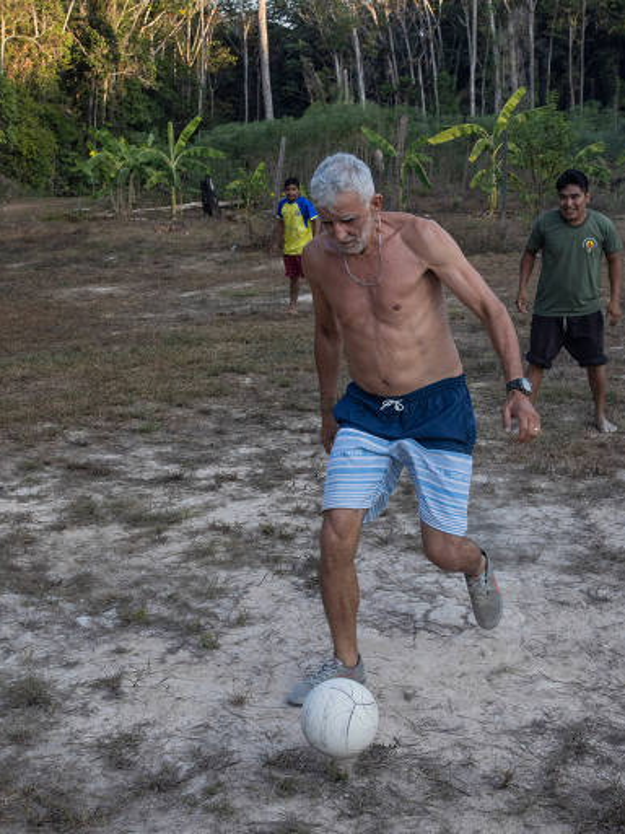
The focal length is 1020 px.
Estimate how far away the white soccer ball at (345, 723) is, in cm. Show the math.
Endpoints: (340, 677), (340, 758)
Actual size ~ 26.8 cm
Size in pixels = 758 - 677 = 81 px
Depth = focal length * actual size / size in pixels = 1020 * 26.8 / 81 = 337.5 cm
